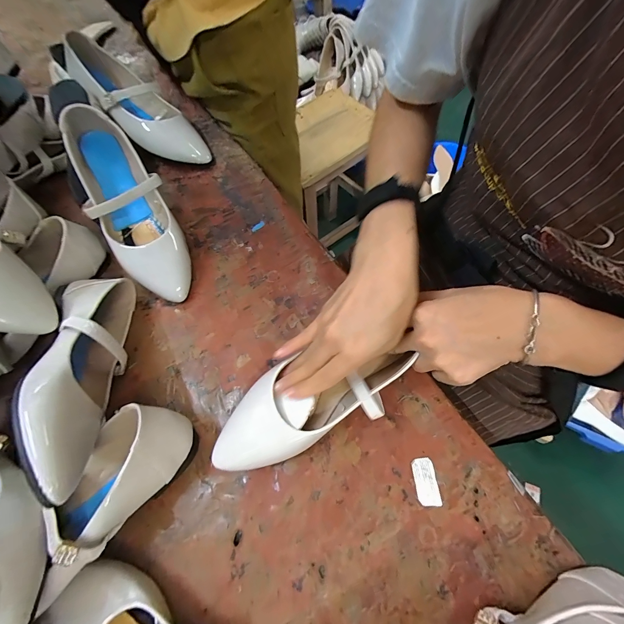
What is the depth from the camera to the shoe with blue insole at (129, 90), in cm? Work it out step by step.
Edges: (66, 33), (198, 165)
Real size across the view ≈ 28.4 cm
Size in pixels = √((198 - 66)² + (165 - 33)²) = 187 px
Focal length ≈ 300 px
Depth = focal length · real size / size in pixels = 300 · 28.4 / 187 = 45.6 cm
